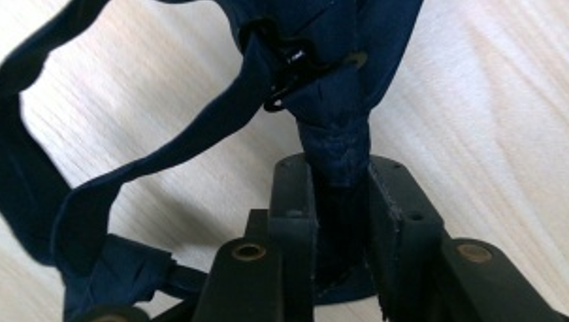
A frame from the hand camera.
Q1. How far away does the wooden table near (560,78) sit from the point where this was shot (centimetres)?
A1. roughly 13.1cm

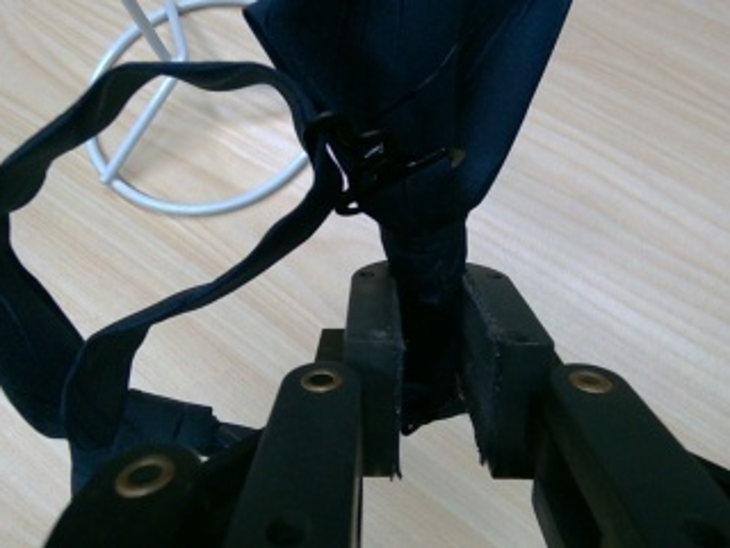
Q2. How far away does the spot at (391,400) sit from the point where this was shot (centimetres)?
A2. roughly 7.8cm

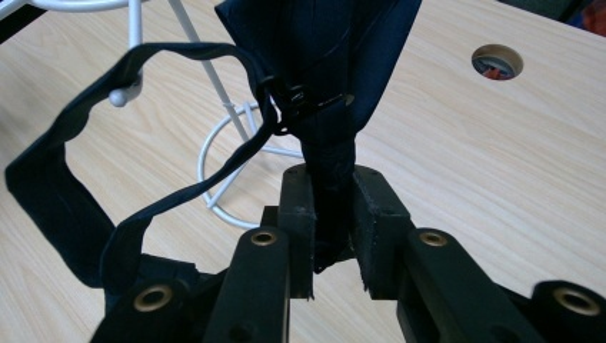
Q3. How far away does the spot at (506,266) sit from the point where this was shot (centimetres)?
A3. roughly 23.9cm

